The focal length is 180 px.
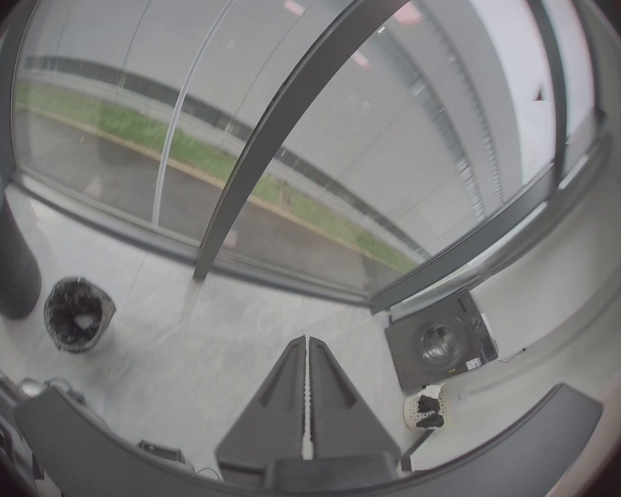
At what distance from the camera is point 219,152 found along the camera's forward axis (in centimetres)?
56.5

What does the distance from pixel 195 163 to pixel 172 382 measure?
863mm

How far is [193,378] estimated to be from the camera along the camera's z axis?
1.939 feet

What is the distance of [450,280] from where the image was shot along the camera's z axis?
1.420 m

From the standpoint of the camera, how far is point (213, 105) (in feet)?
1.448

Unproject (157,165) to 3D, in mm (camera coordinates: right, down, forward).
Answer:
(-585, -316, 532)

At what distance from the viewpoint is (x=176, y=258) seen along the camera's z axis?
80.5 cm

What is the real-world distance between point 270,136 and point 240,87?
0.230 meters

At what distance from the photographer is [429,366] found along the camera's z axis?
119.9 cm

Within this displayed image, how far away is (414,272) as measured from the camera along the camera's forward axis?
140.3cm

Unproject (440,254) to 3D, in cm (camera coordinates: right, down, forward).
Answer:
(101.1, 5.0, 127.0)

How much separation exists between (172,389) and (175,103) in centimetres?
103.6

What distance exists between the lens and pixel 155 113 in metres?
0.398

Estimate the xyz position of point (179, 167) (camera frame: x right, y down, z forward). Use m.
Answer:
(-0.495, -0.305, 0.566)

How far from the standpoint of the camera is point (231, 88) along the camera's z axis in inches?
16.33

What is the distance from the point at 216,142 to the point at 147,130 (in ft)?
0.875

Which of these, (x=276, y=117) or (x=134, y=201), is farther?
(x=134, y=201)

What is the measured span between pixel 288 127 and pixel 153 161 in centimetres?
55.3

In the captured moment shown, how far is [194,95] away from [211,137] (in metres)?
0.155
